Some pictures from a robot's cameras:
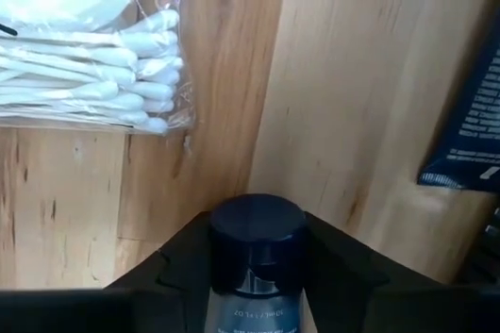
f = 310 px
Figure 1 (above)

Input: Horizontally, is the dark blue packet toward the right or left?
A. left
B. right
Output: B. right
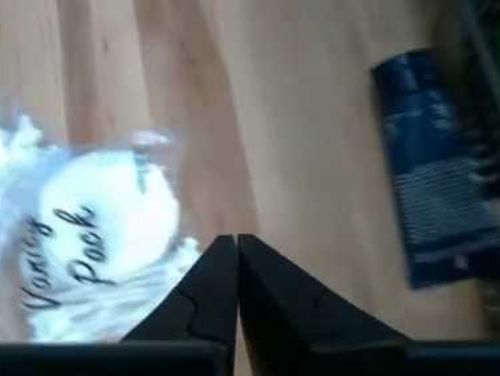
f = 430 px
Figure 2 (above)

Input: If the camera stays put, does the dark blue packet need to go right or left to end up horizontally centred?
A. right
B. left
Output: B. left
